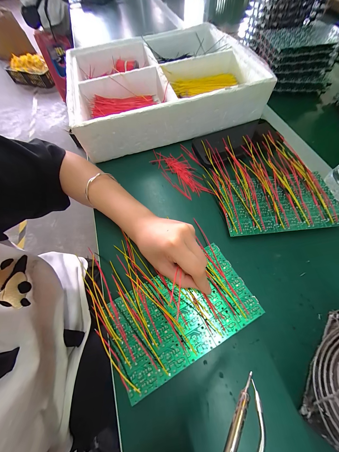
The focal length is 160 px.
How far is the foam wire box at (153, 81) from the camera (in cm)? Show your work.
Opposite edges: (67, 112), (272, 72)
Physical size ~ 49.3 cm
Size in the image = sqrt((272 - 67)**2 + (112 - 72)**2) = 209 px
Depth = focal length * physical size / size in the image = 160 * 49.3 / 209 = 37.7 cm
